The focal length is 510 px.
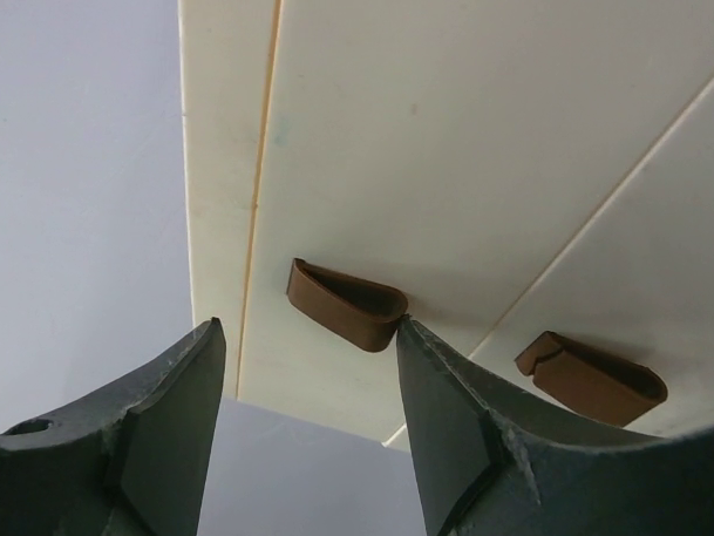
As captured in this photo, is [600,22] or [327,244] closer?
[600,22]

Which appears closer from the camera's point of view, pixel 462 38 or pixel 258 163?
pixel 462 38

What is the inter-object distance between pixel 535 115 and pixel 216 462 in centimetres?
44.8

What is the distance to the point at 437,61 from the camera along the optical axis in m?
0.093

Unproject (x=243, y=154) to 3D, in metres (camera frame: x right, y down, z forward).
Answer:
(-0.027, -0.027, 0.118)

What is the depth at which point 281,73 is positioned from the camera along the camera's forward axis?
0.101 m

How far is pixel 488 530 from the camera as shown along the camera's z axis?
0.249ft

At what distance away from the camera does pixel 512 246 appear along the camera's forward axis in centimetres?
12.4

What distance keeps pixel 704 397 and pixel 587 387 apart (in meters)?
0.042

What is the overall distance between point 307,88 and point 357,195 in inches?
1.11

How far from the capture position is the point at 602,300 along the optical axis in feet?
0.440

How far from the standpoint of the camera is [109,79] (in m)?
0.411

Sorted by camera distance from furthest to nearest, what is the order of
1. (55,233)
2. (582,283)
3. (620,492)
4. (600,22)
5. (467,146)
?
(55,233), (582,283), (467,146), (600,22), (620,492)

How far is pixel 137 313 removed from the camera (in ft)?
1.438

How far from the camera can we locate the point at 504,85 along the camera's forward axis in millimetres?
95

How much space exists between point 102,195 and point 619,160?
423 mm

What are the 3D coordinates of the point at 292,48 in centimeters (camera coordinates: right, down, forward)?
(-1.3, -4.2, 9.7)

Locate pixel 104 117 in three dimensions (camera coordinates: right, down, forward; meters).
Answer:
(-0.215, -0.128, 0.415)

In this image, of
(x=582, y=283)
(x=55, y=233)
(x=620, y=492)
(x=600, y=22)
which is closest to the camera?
(x=620, y=492)

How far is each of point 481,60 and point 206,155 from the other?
0.065 m

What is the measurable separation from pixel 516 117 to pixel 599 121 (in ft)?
0.048

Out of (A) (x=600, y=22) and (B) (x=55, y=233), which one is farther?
(B) (x=55, y=233)

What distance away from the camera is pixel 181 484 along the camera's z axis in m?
0.098
